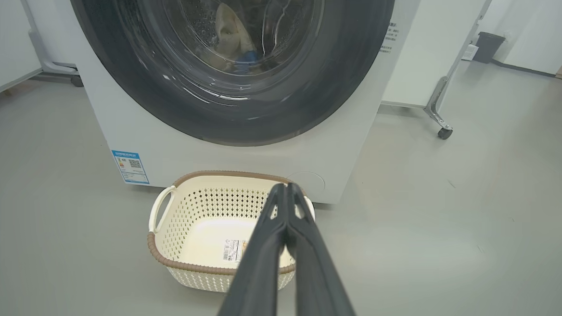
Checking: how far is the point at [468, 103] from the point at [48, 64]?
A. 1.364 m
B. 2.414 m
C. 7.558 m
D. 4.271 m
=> B
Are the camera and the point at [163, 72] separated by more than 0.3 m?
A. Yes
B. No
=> A
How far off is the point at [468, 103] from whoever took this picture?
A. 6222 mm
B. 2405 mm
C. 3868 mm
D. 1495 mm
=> D
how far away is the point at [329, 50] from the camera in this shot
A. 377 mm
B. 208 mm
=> A
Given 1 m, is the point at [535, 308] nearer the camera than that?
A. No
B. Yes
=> B
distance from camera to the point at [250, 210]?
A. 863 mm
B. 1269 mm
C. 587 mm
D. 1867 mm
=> C
